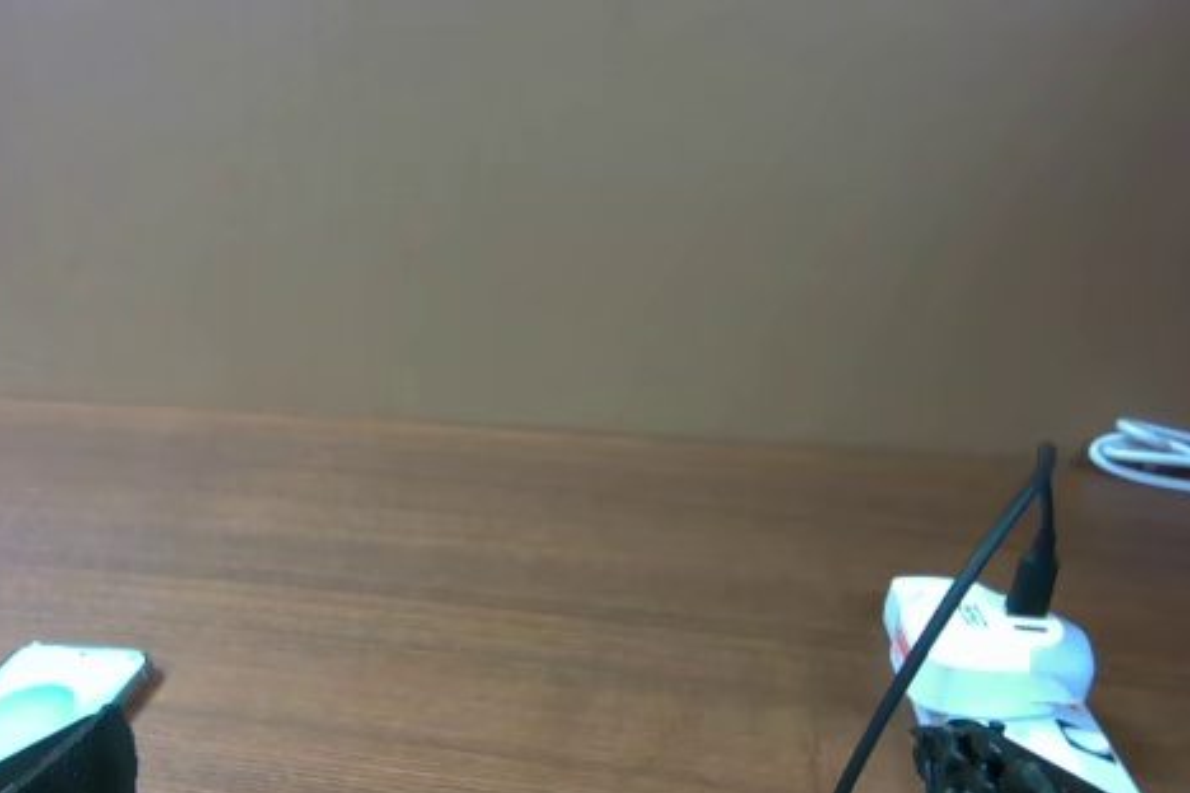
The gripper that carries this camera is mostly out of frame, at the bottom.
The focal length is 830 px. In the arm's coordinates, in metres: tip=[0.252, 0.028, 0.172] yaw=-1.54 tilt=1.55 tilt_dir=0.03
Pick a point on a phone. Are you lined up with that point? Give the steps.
Phone: at (52, 684)
Where the gripper would land, going straight down: below the image
Error right in the image ≈ -0.214 m
Error up in the image ≈ 0.215 m
Image right, in the arm's axes = (cos(yaw), sin(yaw)) = (cos(-1.54), sin(-1.54)) = (0.031, -1.000)
Image up, in the arm's axes = (-sin(yaw), cos(yaw)) = (1.000, 0.031)
Move = error right · image right + error up · image up = -0.214 · (0.031, -1.000) + 0.215 · (1.000, 0.031) = (0.208, 0.221) m
New position = tip + move = (0.252, 0.028) + (0.208, 0.221) = (0.460, 0.249) m
Length of the move = √(0.208² + 0.221²) = 0.303 m
Lined up (within 0.02 m)? 0.303 ≥ 0.02, so no
